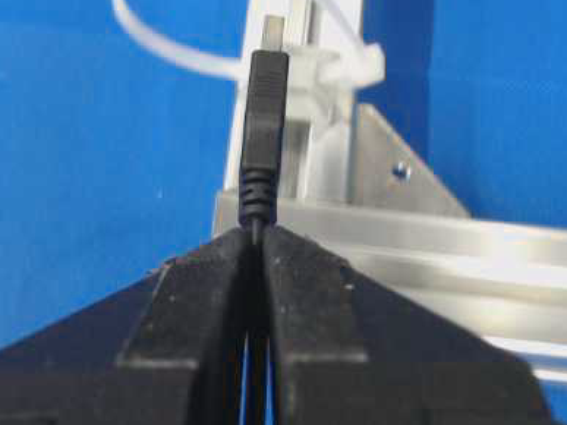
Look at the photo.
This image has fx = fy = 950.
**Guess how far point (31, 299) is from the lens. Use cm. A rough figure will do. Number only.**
24

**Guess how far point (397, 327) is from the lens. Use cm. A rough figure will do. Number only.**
10

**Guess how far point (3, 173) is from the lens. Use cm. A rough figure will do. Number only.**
25

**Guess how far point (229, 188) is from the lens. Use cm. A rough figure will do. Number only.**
22

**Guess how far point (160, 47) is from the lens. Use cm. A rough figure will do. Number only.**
22

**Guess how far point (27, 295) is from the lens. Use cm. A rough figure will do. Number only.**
24

